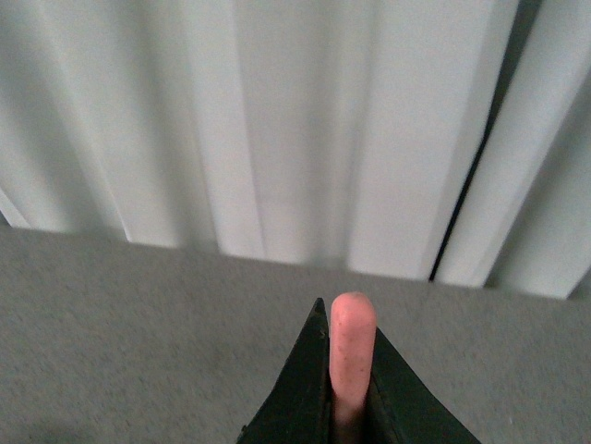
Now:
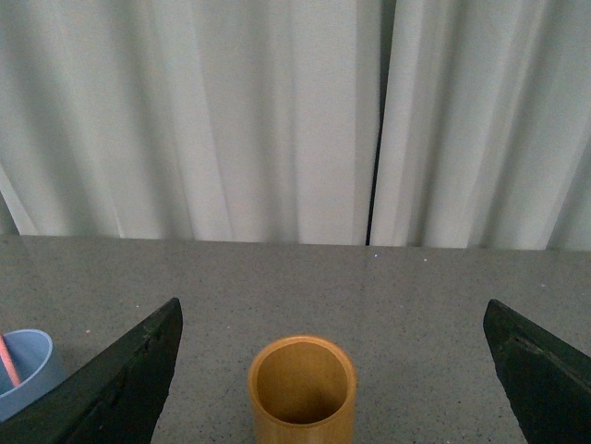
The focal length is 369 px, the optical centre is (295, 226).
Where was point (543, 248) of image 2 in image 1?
out of view
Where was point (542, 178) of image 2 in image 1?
out of view
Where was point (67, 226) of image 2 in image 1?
[63, 221]
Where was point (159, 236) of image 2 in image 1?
[173, 243]
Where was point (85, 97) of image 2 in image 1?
[70, 71]
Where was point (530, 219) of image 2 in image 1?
out of view
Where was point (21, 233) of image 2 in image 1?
[12, 225]
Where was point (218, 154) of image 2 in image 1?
[253, 160]
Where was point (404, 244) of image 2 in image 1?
[481, 286]
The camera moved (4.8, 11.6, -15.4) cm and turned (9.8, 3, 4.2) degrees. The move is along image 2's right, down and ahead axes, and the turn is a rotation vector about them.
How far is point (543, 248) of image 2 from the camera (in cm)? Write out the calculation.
Match in image 1: out of view, so can't triangulate
Depth ≈ 63.6 cm
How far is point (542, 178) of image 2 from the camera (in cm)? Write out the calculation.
Match in image 1: out of view, so can't triangulate
Depth ≈ 57.7 cm
